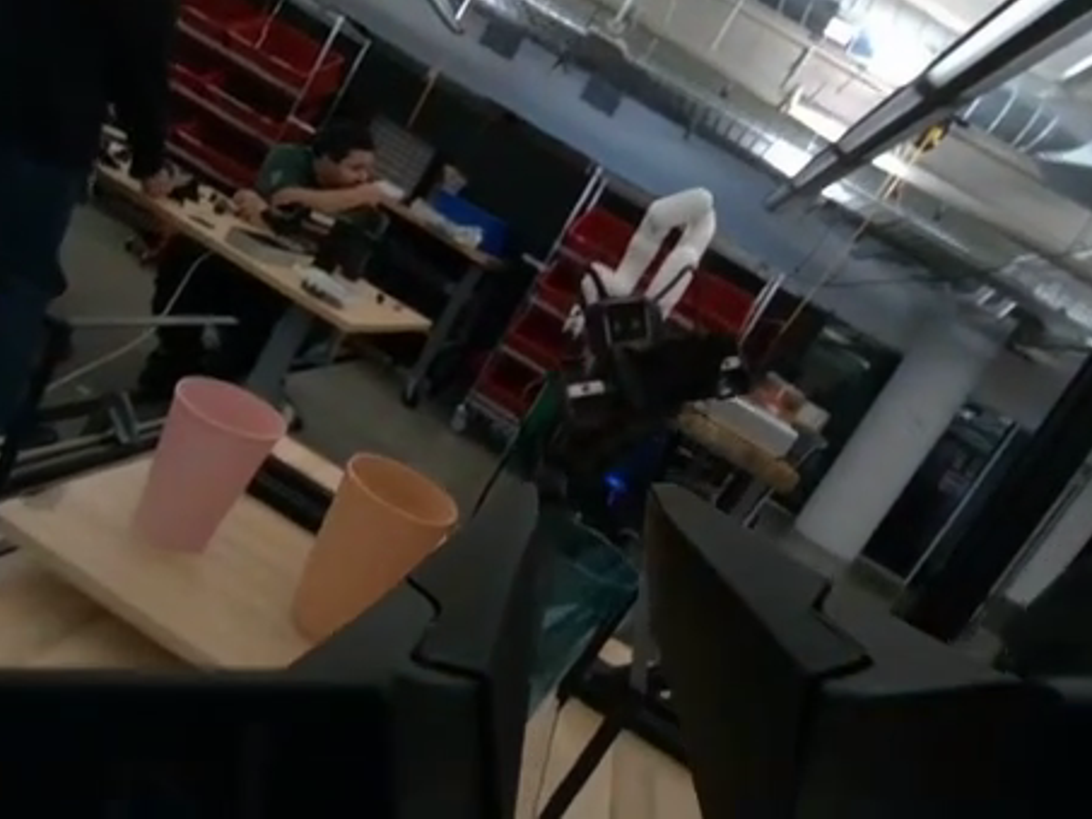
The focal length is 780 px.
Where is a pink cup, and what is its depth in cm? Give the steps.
Location: (203, 432)
Edges: (184, 549), (238, 389)
Apparent size = sqrt((238 - 184)**2 + (549 - 389)**2) = 169 px
Physical size ~ 12.5 cm
Distance = focal length * physical size / apparent size = 780 * 12.5 / 169 = 57.7 cm
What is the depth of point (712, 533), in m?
0.087
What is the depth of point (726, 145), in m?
4.785
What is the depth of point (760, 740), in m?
0.069
